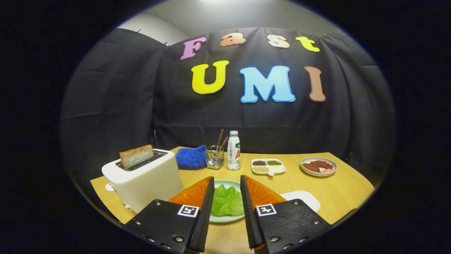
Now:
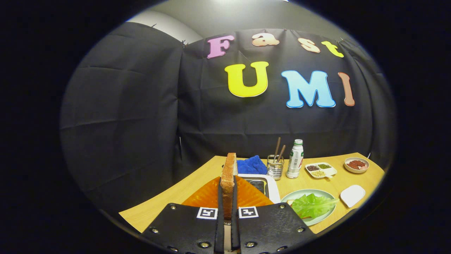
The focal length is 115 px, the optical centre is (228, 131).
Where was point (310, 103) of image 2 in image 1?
[265, 98]
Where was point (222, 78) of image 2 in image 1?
[189, 77]
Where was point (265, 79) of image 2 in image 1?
[223, 76]
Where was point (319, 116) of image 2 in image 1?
[275, 111]
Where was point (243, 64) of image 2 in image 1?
[207, 64]
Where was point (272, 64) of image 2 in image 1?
[233, 62]
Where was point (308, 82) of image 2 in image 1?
[266, 77]
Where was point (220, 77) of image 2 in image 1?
[187, 76]
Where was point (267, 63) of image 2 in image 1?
[227, 62]
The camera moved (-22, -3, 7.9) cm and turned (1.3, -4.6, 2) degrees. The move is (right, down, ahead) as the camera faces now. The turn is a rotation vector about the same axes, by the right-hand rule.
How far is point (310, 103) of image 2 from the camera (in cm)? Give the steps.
In image 1: (265, 98)
Lens distortion: too large to triangulate
Depth by eye ≈ 54.8 cm
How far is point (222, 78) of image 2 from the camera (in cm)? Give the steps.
In image 1: (189, 77)
Lens distortion: too large to triangulate
Depth by eye ≈ 71.5 cm
